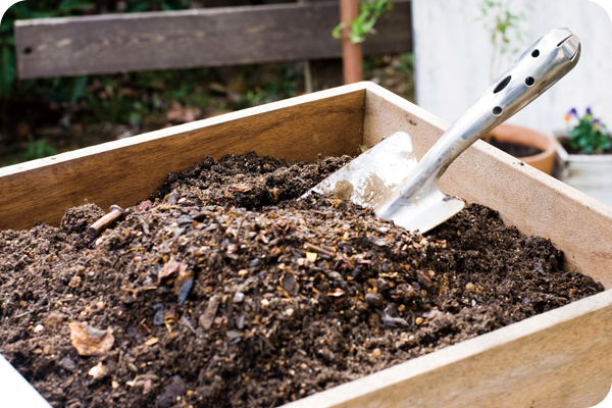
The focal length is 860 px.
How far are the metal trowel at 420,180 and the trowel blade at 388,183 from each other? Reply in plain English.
Straight-line distance, the metal trowel at 420,180 to the trowel blade at 388,183: 4 centimetres.
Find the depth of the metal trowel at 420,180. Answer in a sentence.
From the lens, the metal trowel at 420,180 is about 66 centimetres away.
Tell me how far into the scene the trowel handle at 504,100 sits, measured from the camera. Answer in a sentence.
Along the camera's viewing axis, the trowel handle at 504,100 is 61 centimetres out.
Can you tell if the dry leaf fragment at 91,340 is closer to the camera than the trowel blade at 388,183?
Yes.
